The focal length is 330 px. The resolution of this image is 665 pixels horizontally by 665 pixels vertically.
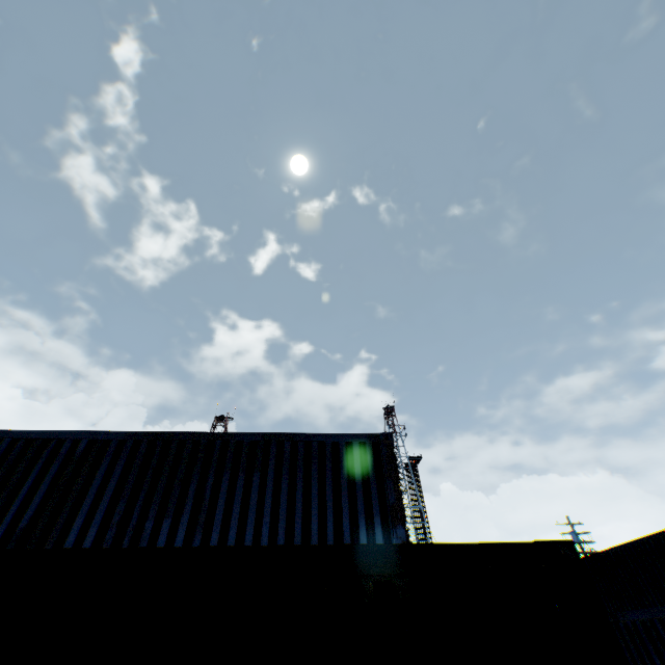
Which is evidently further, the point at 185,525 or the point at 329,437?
the point at 329,437

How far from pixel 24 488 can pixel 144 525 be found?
8.05 ft

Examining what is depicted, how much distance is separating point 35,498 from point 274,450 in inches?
171

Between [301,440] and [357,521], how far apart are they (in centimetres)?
194

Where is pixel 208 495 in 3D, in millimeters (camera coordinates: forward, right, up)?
(6355, -2373, -3108)

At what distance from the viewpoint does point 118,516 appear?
5.99m

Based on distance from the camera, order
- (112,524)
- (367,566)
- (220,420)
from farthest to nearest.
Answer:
(220,420) → (112,524) → (367,566)

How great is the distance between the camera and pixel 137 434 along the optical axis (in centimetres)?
705

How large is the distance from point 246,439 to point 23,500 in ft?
13.2

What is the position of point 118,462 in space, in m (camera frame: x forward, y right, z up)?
(6.64, -4.26, -2.60)

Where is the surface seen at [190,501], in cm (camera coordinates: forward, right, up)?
(626, -267, -318)

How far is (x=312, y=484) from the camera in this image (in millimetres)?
6637

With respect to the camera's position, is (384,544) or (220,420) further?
(220,420)

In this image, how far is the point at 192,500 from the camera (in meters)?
6.27

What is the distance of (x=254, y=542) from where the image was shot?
232 inches

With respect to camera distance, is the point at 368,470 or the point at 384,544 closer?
the point at 384,544

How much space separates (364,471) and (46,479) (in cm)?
614

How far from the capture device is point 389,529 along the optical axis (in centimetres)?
621

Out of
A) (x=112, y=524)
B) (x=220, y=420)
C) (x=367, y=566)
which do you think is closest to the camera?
(x=367, y=566)

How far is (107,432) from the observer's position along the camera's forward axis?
7031 millimetres

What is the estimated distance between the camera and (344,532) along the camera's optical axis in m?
6.10

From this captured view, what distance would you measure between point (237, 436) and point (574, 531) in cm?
3044

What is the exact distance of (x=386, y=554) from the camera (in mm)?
2291
